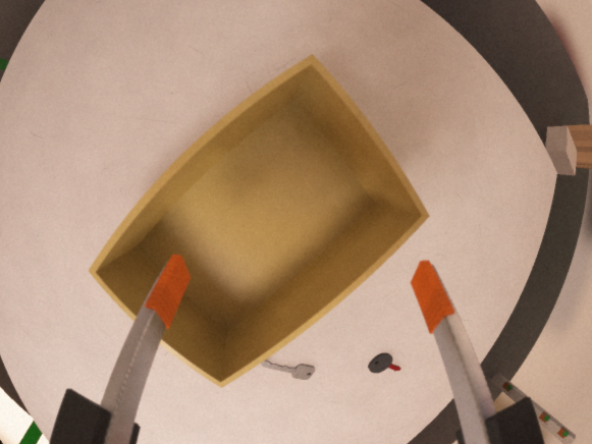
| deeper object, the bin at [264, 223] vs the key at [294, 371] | The key |
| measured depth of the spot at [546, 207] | 9.0 in |
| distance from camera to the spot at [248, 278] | 6.6 in |
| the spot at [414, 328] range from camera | 8.2 in |
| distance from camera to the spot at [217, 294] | 6.5 in |
